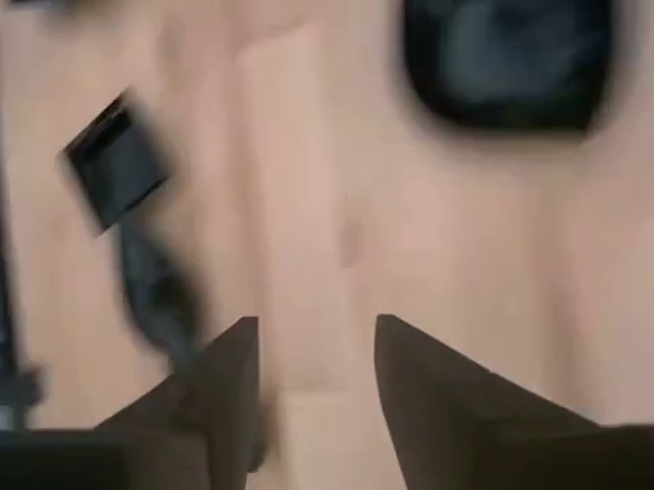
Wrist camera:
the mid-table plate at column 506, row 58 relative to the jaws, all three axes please Right by 8.1 cm, up by 6.6 cm and forward by 10.3 cm.
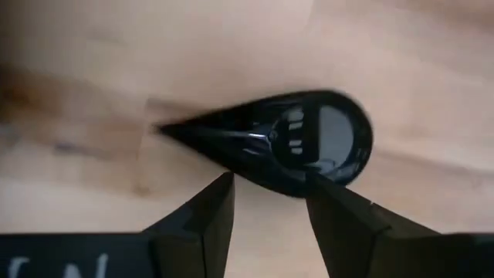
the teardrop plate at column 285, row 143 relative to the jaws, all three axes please Right by 0.6 cm, up by 1.6 cm and forward by 1.0 cm.
